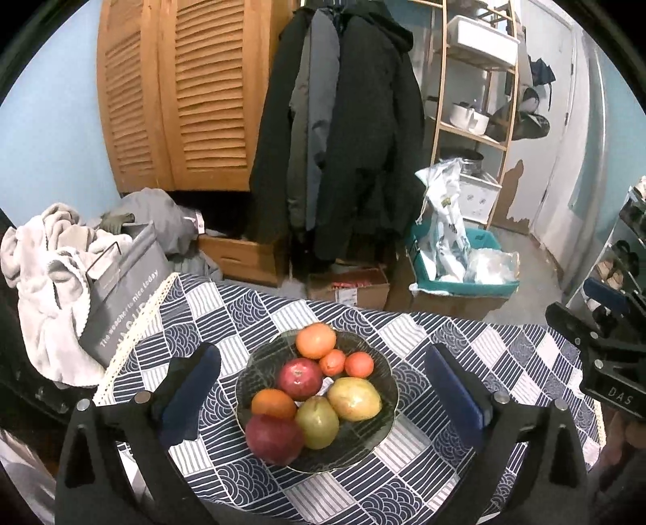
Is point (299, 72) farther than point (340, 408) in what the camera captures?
Yes

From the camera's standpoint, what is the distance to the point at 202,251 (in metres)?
0.924

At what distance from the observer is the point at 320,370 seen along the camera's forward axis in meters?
0.360

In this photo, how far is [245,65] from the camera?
1.495ft

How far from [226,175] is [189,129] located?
8.04 inches

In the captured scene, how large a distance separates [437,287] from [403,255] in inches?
7.28

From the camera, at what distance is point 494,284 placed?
576 mm

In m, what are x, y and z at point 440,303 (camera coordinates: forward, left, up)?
(0.636, -0.334, -0.088)

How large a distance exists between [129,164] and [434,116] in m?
1.261

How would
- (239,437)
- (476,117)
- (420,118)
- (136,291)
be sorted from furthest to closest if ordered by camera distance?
1. (476,117)
2. (420,118)
3. (136,291)
4. (239,437)

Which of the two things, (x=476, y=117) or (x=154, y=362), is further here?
(x=476, y=117)

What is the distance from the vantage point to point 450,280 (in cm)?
63.1

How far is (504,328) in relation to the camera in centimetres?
42.8

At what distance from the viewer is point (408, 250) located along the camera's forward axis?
712 millimetres

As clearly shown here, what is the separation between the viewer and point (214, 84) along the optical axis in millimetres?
500

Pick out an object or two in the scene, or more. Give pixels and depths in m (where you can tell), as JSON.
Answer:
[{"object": "glass bowl", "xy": [365, 452]}, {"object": "checkered cloth", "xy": [504, 364], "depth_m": 0.392}]

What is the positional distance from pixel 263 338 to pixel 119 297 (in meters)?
0.324

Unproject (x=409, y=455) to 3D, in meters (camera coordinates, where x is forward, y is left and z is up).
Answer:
(0.270, -0.128, -0.266)
